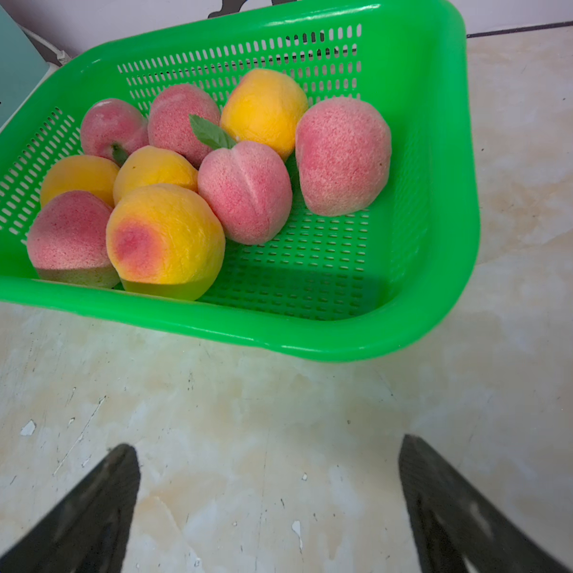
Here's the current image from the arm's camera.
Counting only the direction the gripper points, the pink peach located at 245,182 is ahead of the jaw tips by 0.17 m.
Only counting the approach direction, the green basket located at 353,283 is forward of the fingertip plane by 0.15 m.
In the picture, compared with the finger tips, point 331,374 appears higher.
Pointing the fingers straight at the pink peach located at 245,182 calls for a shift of 0.02 m to the left and 0.04 m up.
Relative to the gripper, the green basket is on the right.
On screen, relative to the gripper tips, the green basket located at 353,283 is higher.
